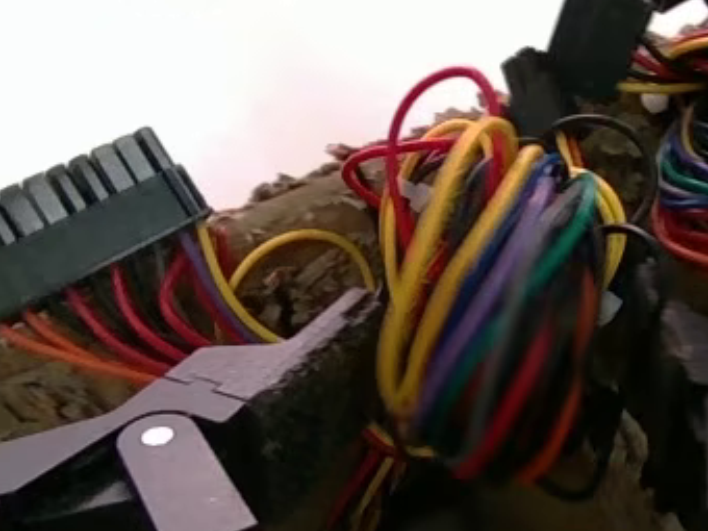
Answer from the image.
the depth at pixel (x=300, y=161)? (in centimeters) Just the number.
57.4

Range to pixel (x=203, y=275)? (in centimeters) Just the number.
17.1

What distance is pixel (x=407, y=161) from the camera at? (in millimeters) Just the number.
173

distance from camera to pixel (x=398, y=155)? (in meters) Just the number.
0.173

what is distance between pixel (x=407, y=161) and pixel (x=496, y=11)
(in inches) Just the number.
19.1

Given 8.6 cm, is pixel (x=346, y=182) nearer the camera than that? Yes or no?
no

